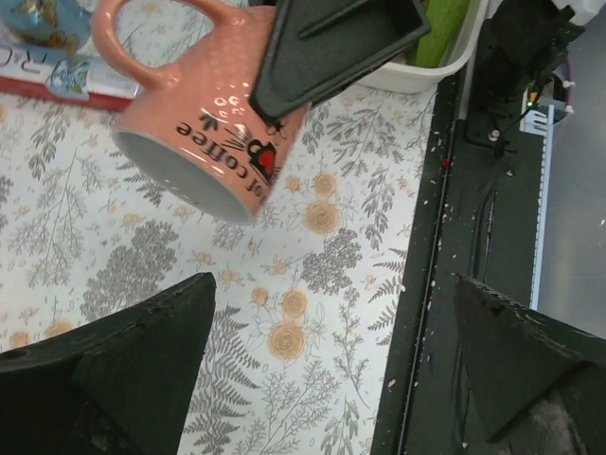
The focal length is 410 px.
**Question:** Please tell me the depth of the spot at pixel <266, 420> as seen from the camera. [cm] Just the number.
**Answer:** 43

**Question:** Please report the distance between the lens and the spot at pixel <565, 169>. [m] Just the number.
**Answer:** 0.50

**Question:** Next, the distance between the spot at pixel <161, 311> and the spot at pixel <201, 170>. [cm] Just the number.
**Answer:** 7

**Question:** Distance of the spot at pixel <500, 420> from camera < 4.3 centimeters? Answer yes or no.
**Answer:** no

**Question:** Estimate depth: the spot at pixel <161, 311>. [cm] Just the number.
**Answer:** 11

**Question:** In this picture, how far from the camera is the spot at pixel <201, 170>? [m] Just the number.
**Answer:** 0.16

